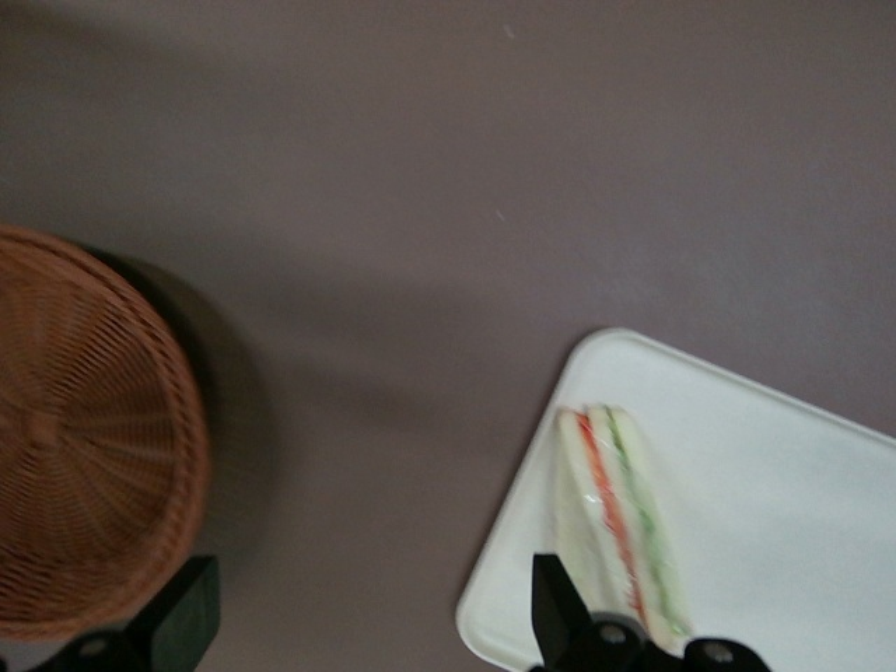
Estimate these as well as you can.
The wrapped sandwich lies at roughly 14.7 inches from the camera.
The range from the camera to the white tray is 14.9 inches.
